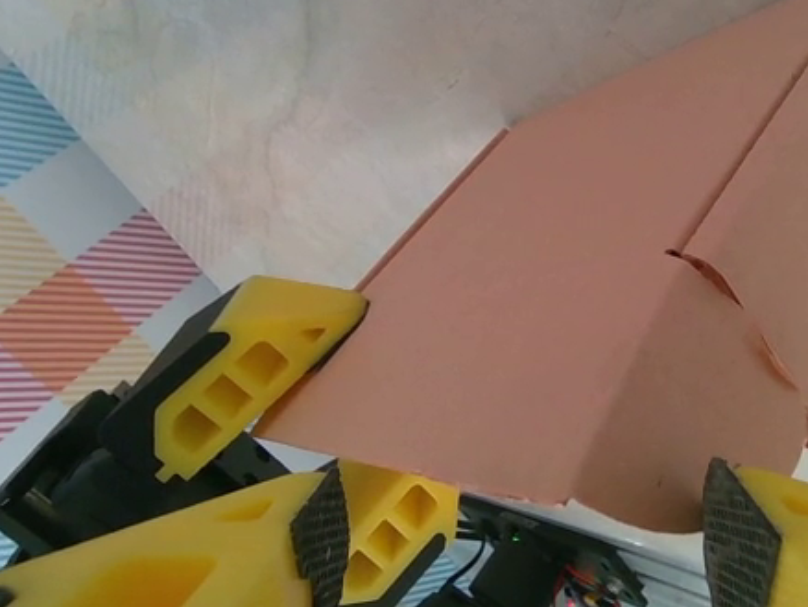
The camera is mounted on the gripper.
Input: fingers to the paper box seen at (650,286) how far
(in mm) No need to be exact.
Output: ~36mm.
